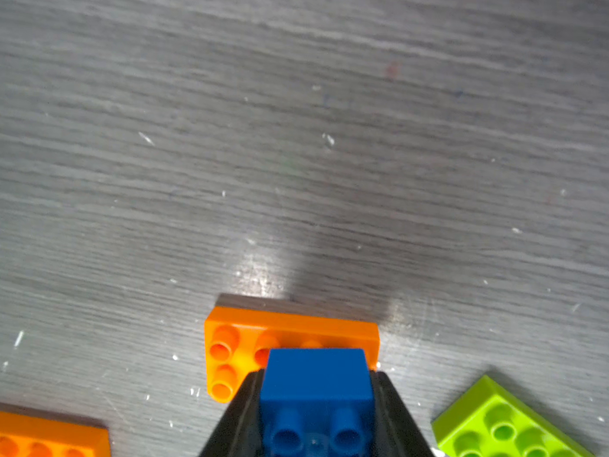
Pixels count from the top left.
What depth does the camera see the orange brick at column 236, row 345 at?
The camera is 108 mm from the orange brick at column 236, row 345.
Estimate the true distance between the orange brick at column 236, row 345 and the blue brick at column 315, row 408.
My estimate is 38 mm.
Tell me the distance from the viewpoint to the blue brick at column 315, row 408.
Roughly 83 mm.
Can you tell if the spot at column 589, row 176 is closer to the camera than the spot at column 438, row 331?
Yep
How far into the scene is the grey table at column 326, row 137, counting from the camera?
Maybe 91 mm.
